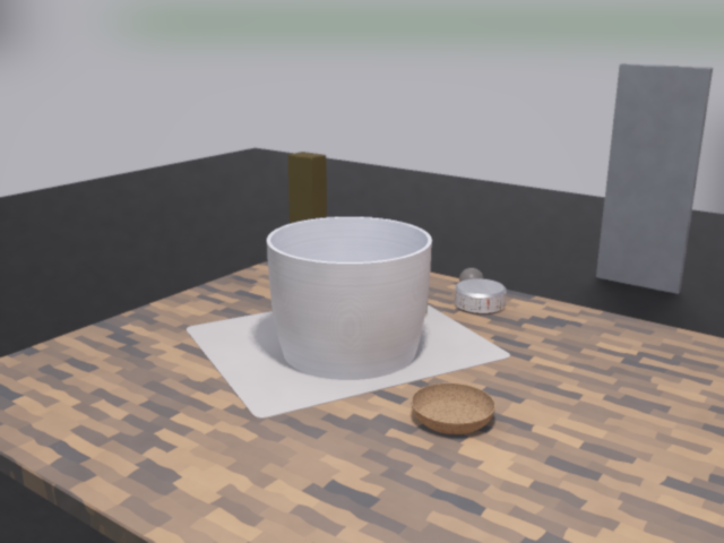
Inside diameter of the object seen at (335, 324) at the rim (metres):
0.22
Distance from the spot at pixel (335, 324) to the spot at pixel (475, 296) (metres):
0.34
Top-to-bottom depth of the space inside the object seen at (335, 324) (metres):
0.16
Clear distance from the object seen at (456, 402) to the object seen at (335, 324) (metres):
0.08
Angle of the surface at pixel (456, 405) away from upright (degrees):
88
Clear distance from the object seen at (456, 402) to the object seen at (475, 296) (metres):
0.29
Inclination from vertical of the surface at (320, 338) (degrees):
7
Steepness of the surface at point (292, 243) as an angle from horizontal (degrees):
89
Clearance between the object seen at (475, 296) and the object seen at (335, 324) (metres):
0.14
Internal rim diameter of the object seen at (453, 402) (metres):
0.10
